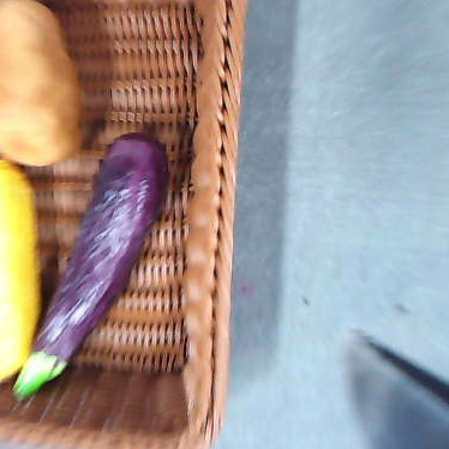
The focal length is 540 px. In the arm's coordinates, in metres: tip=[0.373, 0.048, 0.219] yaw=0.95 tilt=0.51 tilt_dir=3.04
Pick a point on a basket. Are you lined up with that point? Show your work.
Basket: pixel (208, 251)
Where the gripper would land: (266, 301)
Gap right in the picture ~ -0.022 m
Gap up in the picture ~ 0.027 m
Picture right, in the arm's axes = (cos(yaw), sin(yaw)) = (cos(0.95), sin(0.95)) = (0.582, 0.813)
Picture up, in the arm's axes = (-sin(yaw), cos(yaw)) = (-0.813, 0.582)
Move = gap right * picture right + gap up * picture up = -0.022 * (0.582, 0.813) + 0.027 * (-0.813, 0.582) = (-0.035, -0.002) m
New position = tip + move = (0.373, 0.048) + (-0.035, -0.002) = (0.338, 0.046) m
Distance to move = sqrt((-0.035)**2 + (-0.002)**2) = 0.035 m
Lined up (within 0.02 m)? 0.035 >= 0.02, so no
